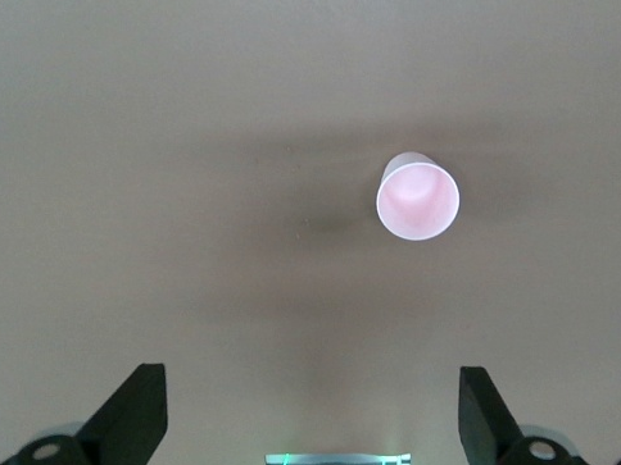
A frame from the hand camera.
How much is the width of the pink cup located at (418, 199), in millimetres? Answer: ~84 mm
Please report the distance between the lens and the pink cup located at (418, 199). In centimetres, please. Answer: ~53.0 cm
